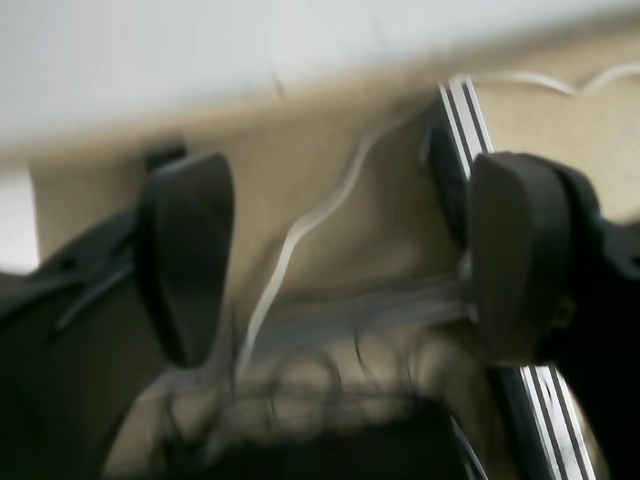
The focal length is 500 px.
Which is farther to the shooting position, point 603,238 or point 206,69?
point 206,69

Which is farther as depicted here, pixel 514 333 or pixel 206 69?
pixel 206 69

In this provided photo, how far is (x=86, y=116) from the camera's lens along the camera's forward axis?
16.7 centimetres

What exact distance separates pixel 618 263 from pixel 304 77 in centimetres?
11.4

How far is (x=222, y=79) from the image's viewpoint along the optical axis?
160 mm

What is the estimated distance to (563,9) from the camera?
0.150 metres

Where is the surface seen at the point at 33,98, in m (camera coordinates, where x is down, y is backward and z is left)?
(-0.047, -0.169, 0.094)

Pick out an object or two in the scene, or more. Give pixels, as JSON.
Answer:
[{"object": "shiny ribbed metal rail", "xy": [468, 115]}, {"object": "thin white cable", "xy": [316, 216]}]

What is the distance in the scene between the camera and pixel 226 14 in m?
0.161

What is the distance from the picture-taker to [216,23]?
16.1cm

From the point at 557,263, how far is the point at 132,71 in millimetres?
144

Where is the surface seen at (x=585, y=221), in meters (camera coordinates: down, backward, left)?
(-0.003, -0.077, -0.043)

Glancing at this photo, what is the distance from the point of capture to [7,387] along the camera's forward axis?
0.066 meters

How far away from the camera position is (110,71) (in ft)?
0.544

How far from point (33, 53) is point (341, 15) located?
103 mm

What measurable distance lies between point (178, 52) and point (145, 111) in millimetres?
22

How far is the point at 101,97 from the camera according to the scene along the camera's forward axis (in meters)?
0.166
